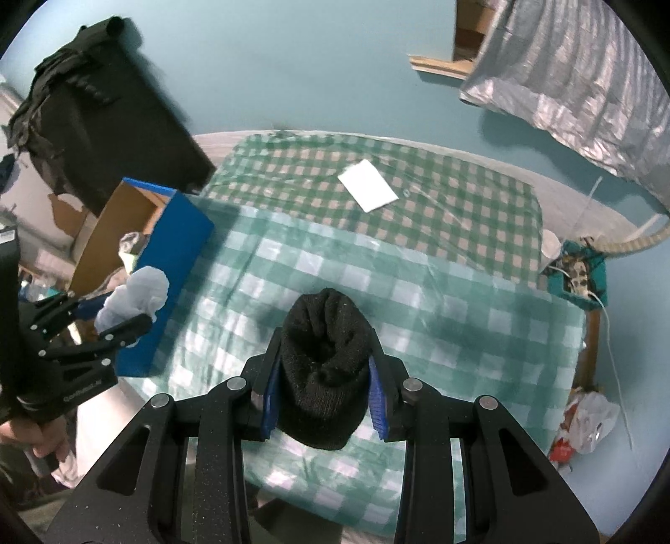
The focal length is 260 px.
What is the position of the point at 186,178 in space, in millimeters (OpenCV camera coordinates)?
(-677, -453, 1081)

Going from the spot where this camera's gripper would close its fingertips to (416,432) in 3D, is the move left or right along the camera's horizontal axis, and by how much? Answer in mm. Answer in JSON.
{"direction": "right", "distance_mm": 23}

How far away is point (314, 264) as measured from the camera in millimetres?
353

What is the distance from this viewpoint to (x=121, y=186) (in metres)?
0.379

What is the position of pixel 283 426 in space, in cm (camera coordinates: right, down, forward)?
(-1.6, 6.3, 9.0)

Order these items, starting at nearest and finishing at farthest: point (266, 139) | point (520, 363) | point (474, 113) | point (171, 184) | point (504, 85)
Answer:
point (520, 363) < point (504, 85) < point (474, 113) < point (266, 139) < point (171, 184)

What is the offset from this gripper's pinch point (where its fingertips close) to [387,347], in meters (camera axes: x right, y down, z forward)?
(0.076, 0.056, 0.167)

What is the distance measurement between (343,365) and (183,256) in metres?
0.365

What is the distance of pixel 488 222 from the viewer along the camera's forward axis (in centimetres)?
65.0

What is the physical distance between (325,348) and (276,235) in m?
0.300

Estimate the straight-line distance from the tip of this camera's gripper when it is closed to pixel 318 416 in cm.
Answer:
5.1

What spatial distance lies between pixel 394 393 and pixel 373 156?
822mm

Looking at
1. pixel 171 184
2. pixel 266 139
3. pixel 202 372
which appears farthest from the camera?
pixel 171 184

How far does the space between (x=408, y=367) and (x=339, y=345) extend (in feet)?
0.742

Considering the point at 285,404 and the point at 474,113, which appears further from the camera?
the point at 474,113

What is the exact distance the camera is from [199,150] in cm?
110.1

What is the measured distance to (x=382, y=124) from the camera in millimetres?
717

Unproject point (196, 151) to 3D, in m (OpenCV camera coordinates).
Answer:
(-0.639, -0.597, 1.077)

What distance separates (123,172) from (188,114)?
0.378 m

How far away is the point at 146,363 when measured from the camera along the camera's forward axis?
0.339m

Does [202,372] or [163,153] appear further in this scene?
[163,153]

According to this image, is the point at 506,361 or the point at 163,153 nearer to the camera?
the point at 506,361

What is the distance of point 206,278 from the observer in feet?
1.250

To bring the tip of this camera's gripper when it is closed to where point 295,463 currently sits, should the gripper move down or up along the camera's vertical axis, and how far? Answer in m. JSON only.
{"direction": "down", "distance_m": 0.210}

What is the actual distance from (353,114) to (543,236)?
0.799m

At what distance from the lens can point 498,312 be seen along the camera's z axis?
0.911ft

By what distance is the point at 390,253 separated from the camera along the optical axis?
336mm
